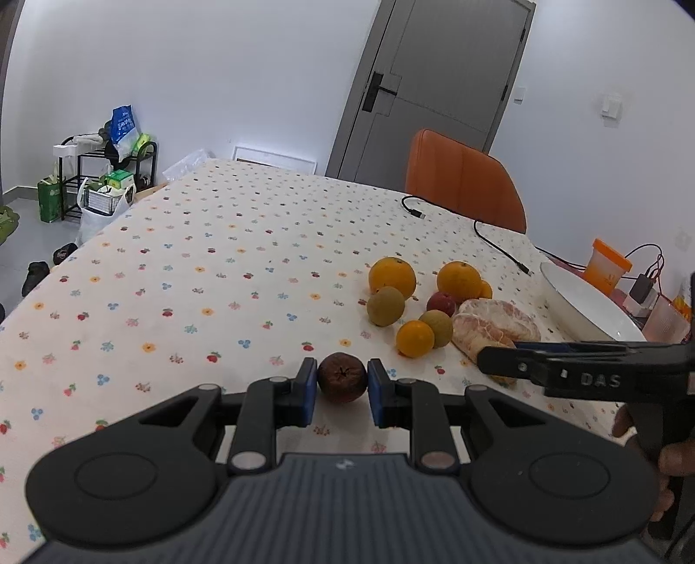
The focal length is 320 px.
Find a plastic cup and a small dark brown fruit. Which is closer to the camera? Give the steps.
Plastic cup: pixel (607, 267), depth: about 49.1 cm
Small dark brown fruit: pixel (341, 378), depth: about 14.2 cm
Compare the depths: 14.2 < 49.1
Closer: small dark brown fruit
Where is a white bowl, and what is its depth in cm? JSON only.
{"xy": [592, 308], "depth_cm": 40.2}
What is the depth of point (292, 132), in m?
1.605
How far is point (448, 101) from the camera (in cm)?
156.0
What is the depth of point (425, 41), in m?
1.358
